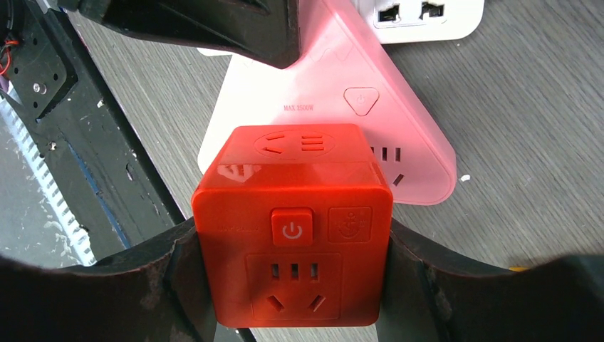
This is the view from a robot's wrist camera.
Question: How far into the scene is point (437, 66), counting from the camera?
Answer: 17.2 centimeters

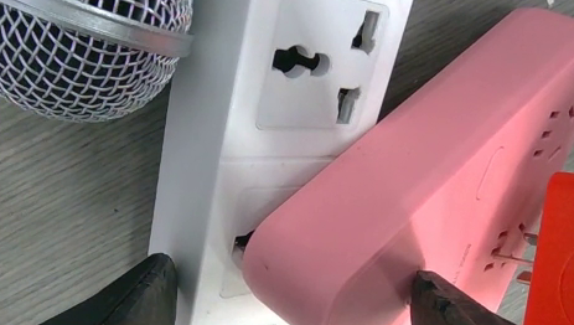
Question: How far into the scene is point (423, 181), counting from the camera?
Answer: 13.5 centimeters

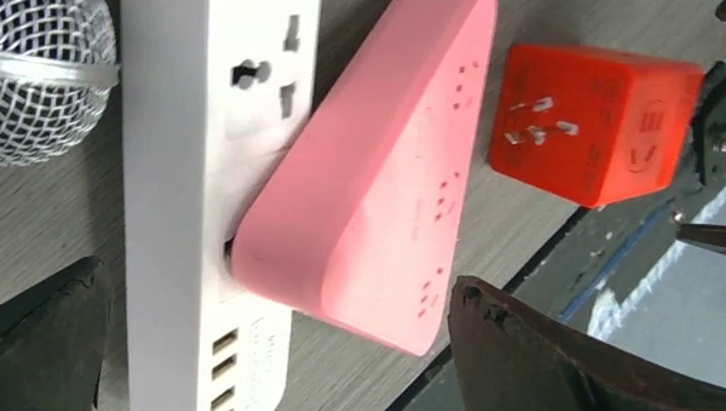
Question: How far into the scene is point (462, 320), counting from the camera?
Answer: 14.1 centimeters

